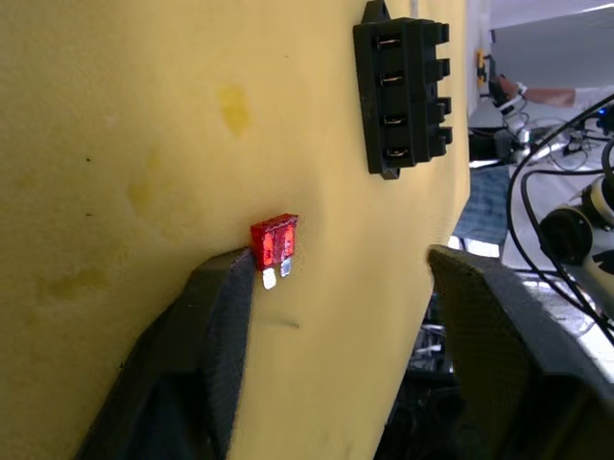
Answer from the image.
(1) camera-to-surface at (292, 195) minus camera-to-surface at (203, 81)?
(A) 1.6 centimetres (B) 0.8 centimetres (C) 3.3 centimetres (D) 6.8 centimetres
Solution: (C) 3.3 centimetres
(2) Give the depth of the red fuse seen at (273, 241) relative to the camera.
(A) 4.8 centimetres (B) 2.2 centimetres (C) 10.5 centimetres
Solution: (C) 10.5 centimetres
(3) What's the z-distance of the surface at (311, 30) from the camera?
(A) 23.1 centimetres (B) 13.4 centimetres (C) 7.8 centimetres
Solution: (B) 13.4 centimetres
